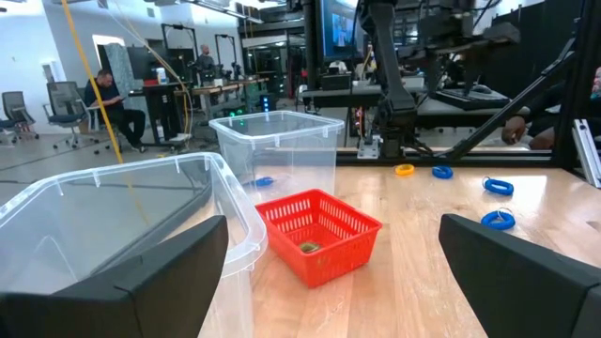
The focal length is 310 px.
Prompt: Let me know the depth of pixel (30, 112).
Response: 13.1 ft.

Prompt: Which is further off, pixel (204, 37) or pixel (203, 294)?
Response: Pixel (204, 37).

Prompt: Where along the depth axis is pixel (464, 182), counting from the camera?
Response: 2.0 ft.

Prompt: What distance is pixel (498, 82) from the camera at?
Response: 12.1 ft.

Prompt: Find which of pixel (227, 43) and pixel (221, 144) lies farther from the camera.
Response: Pixel (227, 43).

